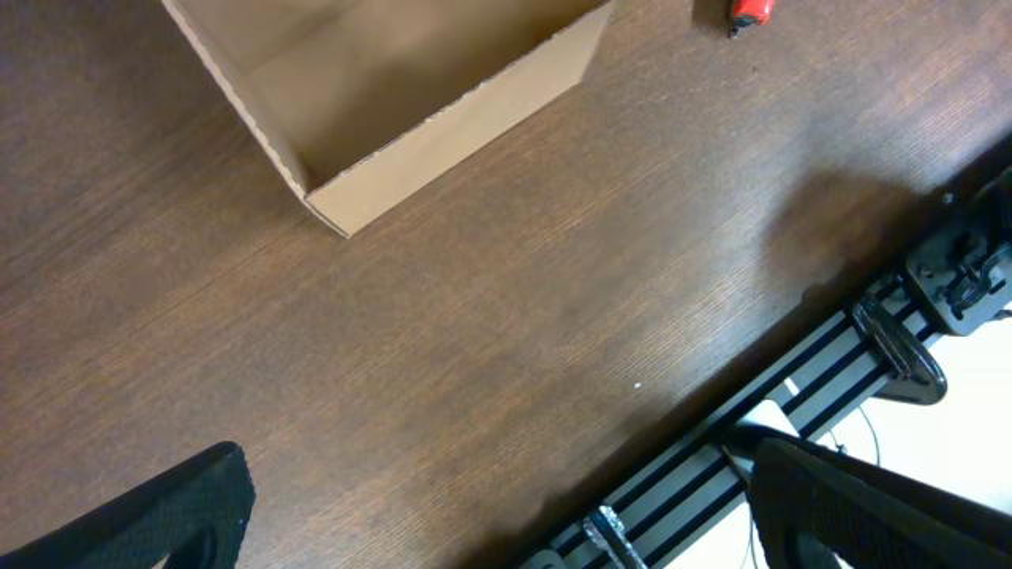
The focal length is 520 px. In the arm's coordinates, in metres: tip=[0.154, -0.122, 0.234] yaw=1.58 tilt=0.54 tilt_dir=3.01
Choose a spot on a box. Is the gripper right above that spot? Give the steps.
Box: pixel (377, 86)
Spot straight below the gripper: (474, 363)
Offset right in the image ~ -0.068 m
Offset up in the image ~ 0.186 m
Image right, in the arm's axes = (cos(yaw), sin(yaw)) = (cos(1.58), sin(1.58)) = (-0.009, 1.000)
Image up, in the arm's axes = (-sin(yaw), cos(yaw)) = (-1.000, -0.009)
Move = offset right * image right + offset up * image up = -0.068 * (-0.009, 1.000) + 0.186 * (-1.000, -0.009) = (-0.185, -0.070) m
Goal = tip + move = (0.154, -0.122) + (-0.185, -0.070) = (-0.031, -0.192) m
Length of the move = sqrt((-0.185)**2 + (-0.070)**2) = 0.198 m
Lined up (within 0.02 m)? 0.198 >= 0.02, so no
